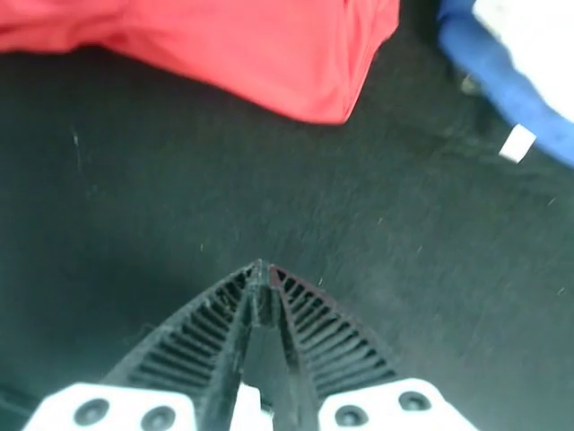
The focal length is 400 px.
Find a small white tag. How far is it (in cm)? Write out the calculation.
Position in the image: (517, 144)
Edge pixels: (507, 139), (527, 150)
Size in pixels = √((527 - 507)² + (150 - 139)²) = 23 px
Physical size ≈ 1.6 cm
Depth = focal length · physical size / size in pixels = 400 · 1.6 / 23 = 27.8 cm
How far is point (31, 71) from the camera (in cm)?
24.9
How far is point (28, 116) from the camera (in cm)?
25.1
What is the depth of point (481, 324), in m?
0.282
